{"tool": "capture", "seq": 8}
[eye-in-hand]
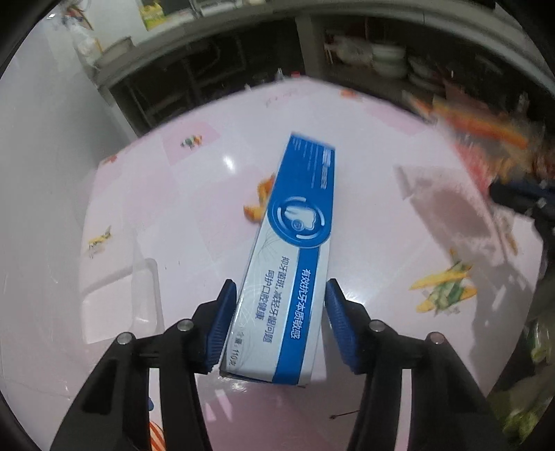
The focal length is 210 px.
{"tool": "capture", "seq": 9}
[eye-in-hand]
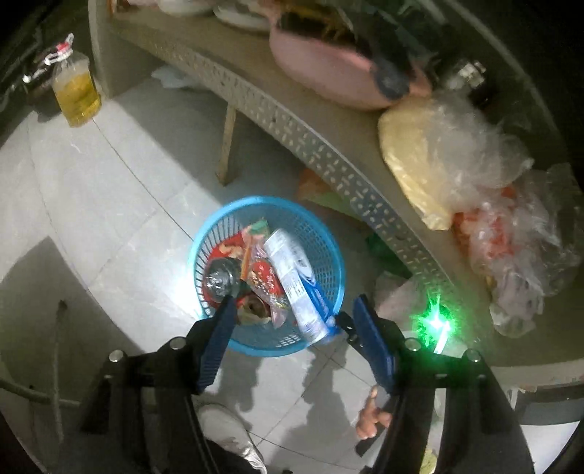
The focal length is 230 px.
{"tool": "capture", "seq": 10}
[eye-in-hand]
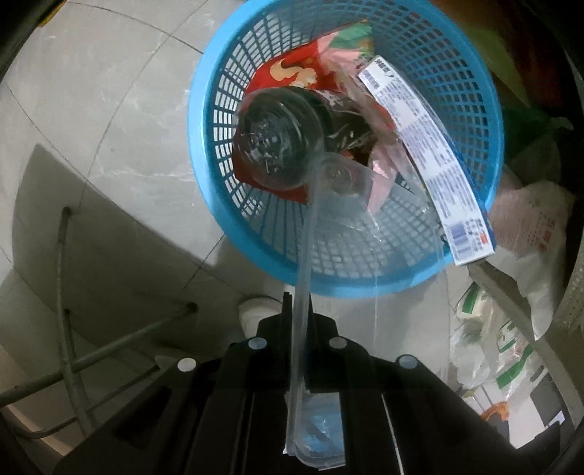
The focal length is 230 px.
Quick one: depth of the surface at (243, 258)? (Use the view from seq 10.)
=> approximately 39.5 centimetres
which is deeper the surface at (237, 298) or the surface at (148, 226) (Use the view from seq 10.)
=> the surface at (237, 298)
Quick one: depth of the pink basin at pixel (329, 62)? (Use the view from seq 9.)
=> approximately 17.0 centimetres
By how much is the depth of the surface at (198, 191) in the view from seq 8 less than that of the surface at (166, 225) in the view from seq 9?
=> 24.7 centimetres
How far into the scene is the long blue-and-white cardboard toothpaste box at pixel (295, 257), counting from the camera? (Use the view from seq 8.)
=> approximately 12.4 centimetres
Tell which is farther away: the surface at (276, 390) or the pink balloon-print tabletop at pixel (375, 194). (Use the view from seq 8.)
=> the pink balloon-print tabletop at pixel (375, 194)
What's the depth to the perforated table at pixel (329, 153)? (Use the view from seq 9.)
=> approximately 23.8 centimetres
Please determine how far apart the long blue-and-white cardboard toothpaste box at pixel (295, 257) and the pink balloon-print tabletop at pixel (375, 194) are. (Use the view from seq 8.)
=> approximately 11.9 centimetres
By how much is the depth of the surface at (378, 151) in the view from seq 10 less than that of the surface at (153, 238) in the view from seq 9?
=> 31.9 centimetres
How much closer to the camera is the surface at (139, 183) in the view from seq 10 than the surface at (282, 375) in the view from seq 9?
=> 19.7 centimetres
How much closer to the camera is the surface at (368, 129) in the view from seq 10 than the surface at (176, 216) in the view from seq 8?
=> 8.0 centimetres
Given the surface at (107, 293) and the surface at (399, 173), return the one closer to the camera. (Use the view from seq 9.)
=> the surface at (399, 173)
